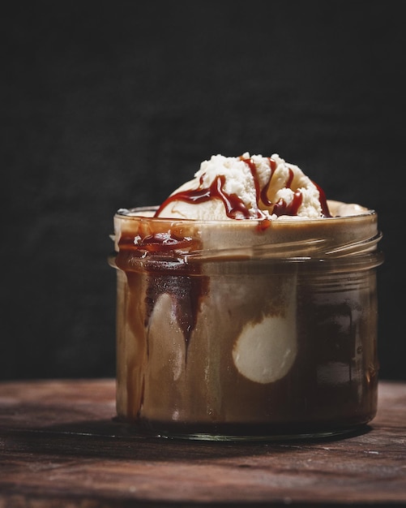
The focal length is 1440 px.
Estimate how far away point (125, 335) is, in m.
0.468
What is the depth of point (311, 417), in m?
0.445
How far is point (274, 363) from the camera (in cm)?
44.0
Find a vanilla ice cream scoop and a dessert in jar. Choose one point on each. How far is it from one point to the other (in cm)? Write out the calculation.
Vanilla ice cream scoop: at (246, 191), depth ≈ 45.7 cm
Dessert in jar: at (246, 307), depth ≈ 43.7 cm
Difference across the image ≈ 3.6 cm
Depth difference = 45.7 − 43.7 = 2.0 cm
Straight-line distance = √(difference across the image² + depth difference²) = √(3.6² + 2.0²) = 4.1 cm
